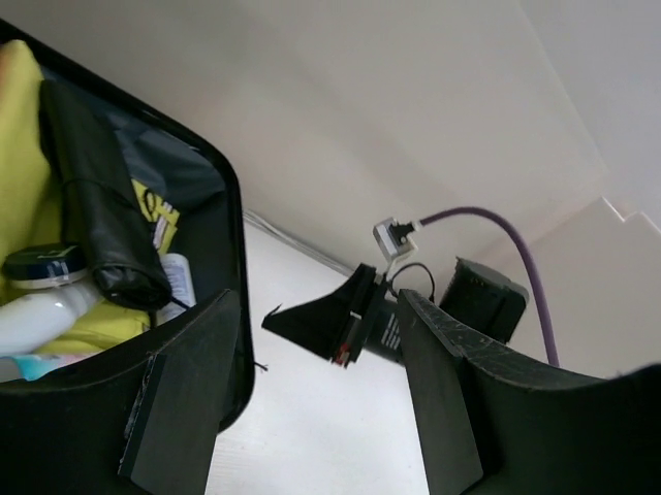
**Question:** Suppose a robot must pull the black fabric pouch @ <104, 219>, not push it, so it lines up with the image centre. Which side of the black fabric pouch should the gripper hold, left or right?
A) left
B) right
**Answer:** B

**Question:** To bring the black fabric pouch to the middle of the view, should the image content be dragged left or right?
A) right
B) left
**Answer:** A

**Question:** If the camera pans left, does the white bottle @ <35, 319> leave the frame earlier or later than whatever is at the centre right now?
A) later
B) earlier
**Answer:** A

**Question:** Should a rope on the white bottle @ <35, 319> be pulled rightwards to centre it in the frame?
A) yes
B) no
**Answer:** A

